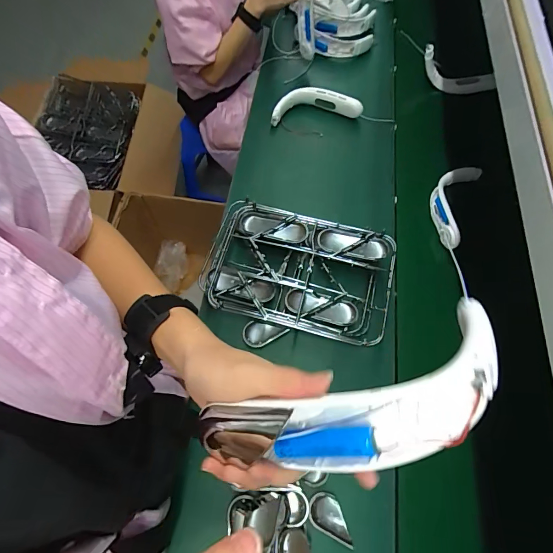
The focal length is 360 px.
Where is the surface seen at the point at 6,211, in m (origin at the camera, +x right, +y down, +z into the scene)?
(-0.151, -0.037, 0.200)

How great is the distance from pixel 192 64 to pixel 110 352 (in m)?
0.920

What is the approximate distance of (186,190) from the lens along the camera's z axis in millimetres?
1601

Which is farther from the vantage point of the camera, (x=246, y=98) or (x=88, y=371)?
(x=246, y=98)

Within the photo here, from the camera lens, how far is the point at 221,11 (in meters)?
0.936

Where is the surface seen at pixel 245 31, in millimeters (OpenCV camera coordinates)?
(-79, -639, 935)

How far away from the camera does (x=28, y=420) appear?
0.214 metres

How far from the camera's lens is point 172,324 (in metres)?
0.304

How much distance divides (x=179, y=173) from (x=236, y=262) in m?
1.010

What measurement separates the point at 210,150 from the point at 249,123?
325 millimetres

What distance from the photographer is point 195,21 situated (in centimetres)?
87.4

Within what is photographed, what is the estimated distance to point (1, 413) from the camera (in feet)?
0.639

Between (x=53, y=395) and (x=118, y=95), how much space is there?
5.048 ft

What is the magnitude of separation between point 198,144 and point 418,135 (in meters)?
0.782

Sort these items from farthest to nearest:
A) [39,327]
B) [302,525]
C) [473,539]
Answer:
[473,539] > [302,525] > [39,327]

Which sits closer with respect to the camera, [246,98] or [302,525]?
[302,525]

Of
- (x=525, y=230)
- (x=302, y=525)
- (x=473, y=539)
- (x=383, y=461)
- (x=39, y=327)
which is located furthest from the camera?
(x=525, y=230)

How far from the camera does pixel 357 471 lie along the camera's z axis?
226 millimetres

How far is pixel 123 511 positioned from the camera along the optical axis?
340 millimetres

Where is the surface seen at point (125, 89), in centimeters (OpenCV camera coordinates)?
(-60.3, -74.5, 143.1)

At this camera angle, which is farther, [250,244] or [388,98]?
[388,98]

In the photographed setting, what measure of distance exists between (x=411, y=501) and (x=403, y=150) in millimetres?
1003

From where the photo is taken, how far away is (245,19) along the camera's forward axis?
918mm
